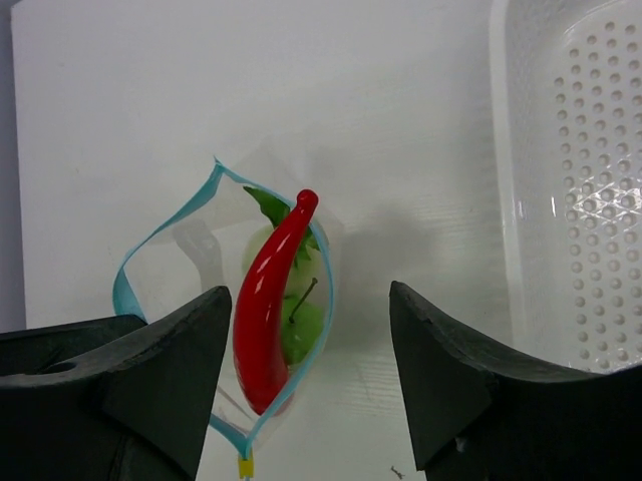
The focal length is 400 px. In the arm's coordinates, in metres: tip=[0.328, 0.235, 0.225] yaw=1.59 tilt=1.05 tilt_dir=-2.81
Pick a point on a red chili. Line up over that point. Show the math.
Red chili: at (259, 363)
Where the gripper would land: (432, 287)
Offset right in the picture ≈ -0.054 m
Offset up in the picture ≈ -0.037 m
Picture right, in the arm's axes = (cos(yaw), sin(yaw)) = (cos(1.59), sin(1.59)) = (-0.019, 1.000)
Picture up, in the arm's axes = (-sin(yaw), cos(yaw)) = (-1.000, -0.019)
Move = offset right × picture right + offset up × picture up = -0.054 × (-0.019, 1.000) + (-0.037) × (-1.000, -0.019) = (0.038, -0.053) m
Goal = tip + move = (0.328, 0.235) + (0.038, -0.053) = (0.366, 0.182) m
Length of the move = √(0.038² + (-0.053)²) = 0.065 m
Already lined up (within 0.02 m)? 0.065 ≥ 0.02, so no
